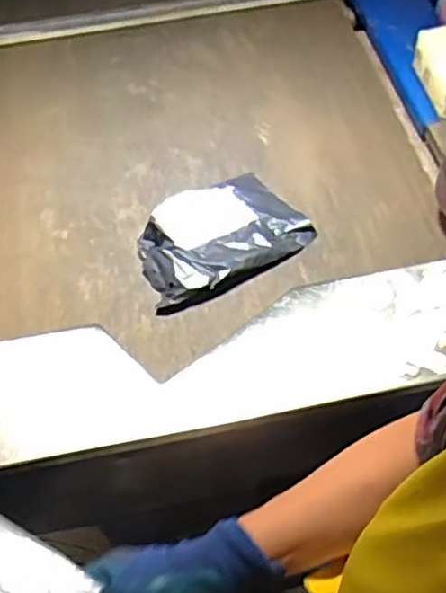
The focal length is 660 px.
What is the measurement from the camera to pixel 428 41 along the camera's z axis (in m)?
0.97

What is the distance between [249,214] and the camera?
854 millimetres

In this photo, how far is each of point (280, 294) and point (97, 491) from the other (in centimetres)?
32.9

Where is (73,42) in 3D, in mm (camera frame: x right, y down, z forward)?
(-238, -399, 1121)

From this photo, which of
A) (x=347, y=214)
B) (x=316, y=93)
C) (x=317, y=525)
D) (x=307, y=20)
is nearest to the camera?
(x=317, y=525)

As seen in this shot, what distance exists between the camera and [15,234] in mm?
885

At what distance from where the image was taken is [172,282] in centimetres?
79.2

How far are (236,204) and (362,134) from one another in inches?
9.66

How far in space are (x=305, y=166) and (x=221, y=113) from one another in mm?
157

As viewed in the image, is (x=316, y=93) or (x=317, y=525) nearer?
(x=317, y=525)

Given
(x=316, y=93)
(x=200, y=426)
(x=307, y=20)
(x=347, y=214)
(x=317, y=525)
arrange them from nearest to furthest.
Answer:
(x=317, y=525) → (x=200, y=426) → (x=347, y=214) → (x=316, y=93) → (x=307, y=20)

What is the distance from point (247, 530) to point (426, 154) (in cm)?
66.9

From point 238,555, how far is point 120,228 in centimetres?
53.4

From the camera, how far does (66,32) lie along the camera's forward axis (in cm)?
114.4

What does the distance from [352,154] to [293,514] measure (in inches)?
23.92

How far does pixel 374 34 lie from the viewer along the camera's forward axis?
1.13 meters

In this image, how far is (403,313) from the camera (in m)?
0.75

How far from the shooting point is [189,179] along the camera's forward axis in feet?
3.05

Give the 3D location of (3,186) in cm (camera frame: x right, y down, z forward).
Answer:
(-29.8, -14.6, 92.7)

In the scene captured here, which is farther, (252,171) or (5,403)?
(252,171)

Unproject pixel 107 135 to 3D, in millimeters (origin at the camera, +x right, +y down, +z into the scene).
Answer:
(-169, -233, 1012)

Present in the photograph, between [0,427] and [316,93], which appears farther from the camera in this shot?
[316,93]

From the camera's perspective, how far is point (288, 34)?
3.686 feet
